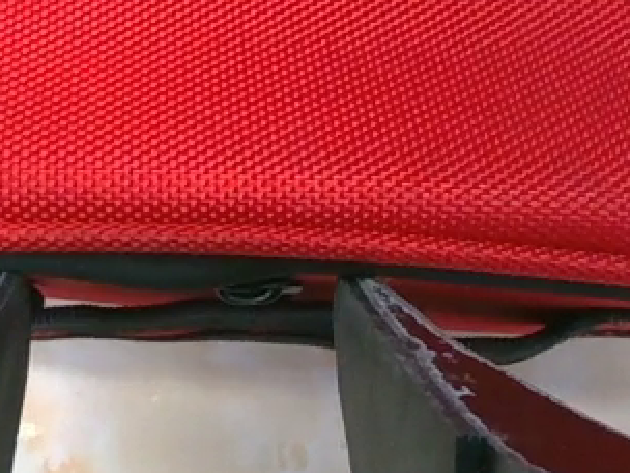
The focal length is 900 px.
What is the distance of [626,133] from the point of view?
5.75 inches

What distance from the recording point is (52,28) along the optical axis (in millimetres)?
142

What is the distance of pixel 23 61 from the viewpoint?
14.0 centimetres

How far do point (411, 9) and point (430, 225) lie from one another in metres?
0.037

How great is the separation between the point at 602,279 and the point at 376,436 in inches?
1.77

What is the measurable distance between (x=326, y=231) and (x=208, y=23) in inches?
1.55

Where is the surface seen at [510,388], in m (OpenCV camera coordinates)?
(0.021, 0.016, 0.103)

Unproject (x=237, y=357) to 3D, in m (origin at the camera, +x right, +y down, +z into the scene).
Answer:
(-0.022, 0.032, 0.242)

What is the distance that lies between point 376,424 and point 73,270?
0.176 ft

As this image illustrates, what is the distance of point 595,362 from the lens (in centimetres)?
25.5

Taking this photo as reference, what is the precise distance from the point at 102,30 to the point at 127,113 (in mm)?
15

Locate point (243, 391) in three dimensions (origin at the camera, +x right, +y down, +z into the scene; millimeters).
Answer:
(-20, 41, 241)

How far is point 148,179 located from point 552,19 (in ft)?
0.234

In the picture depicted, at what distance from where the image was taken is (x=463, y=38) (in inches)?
5.81

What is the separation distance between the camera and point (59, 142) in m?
0.137

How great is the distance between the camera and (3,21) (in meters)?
0.141

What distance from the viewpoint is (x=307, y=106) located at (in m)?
0.140

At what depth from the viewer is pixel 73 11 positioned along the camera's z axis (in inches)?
5.63
